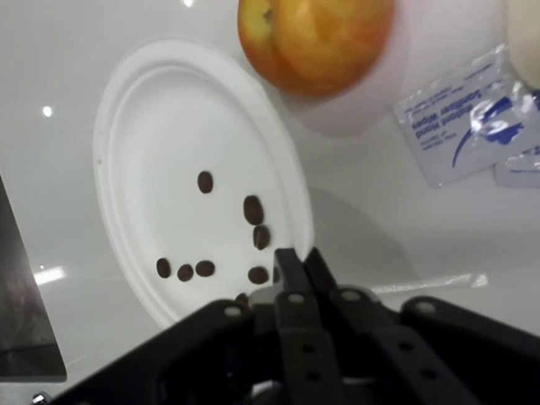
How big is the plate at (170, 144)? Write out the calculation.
Actual size ≈ 11.5 cm
Edge pixels: (142, 46), (241, 293)
Size in the image = sqrt((241 - 142)^2 + (293 - 46)^2) = 266 px
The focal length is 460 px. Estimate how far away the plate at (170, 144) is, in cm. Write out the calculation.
Depth = focal length * actual size / size in the image = 460 * 11.5 / 266 = 19.9 cm
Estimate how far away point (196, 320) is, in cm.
11.7
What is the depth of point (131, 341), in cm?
45.0
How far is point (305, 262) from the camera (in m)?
0.16
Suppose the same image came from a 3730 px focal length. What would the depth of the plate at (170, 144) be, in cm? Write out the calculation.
Depth = focal length * actual size / size in the image = 3730 * 11.5 / 266 = 161.3 cm
